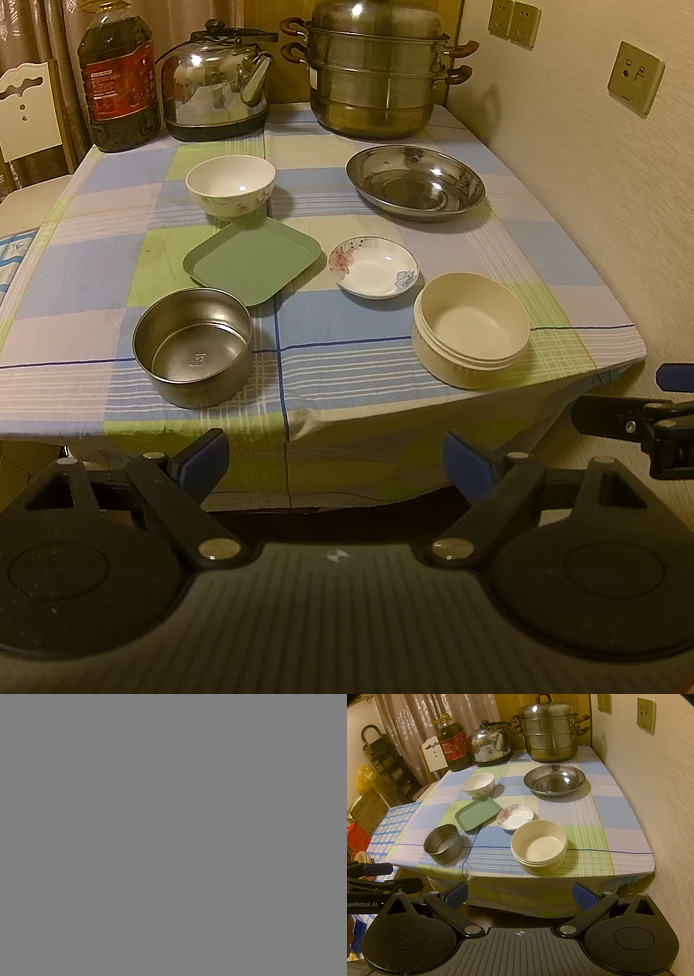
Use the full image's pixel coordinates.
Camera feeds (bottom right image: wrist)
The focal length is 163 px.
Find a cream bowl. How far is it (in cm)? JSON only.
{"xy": [539, 845], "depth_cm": 38.5}
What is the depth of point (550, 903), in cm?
61.6
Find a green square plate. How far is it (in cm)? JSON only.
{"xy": [477, 814], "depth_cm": 52.2}
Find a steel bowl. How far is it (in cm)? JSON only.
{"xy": [443, 843], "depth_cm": 45.9}
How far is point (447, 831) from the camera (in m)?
0.463
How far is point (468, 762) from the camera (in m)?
0.821
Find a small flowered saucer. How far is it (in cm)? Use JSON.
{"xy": [515, 817], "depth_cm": 47.1}
